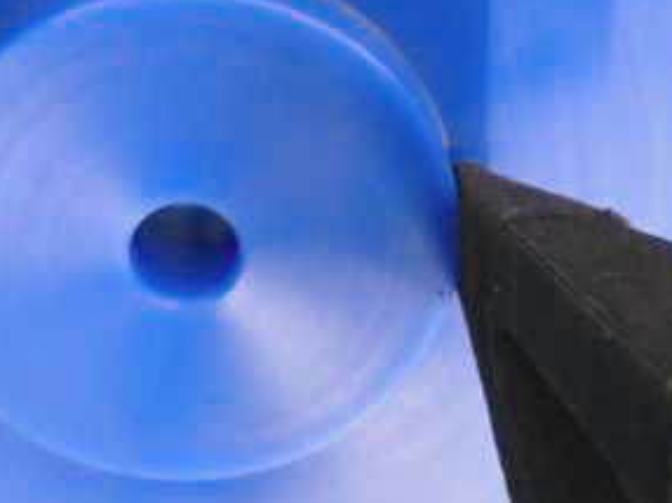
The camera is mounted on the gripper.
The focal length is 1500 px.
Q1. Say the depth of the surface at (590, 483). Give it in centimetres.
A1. 13

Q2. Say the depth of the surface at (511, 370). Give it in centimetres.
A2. 15

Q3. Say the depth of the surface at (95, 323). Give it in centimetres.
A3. 17

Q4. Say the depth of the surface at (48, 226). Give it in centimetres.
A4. 16

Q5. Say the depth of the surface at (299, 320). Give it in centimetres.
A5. 17

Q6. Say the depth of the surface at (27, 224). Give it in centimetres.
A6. 16

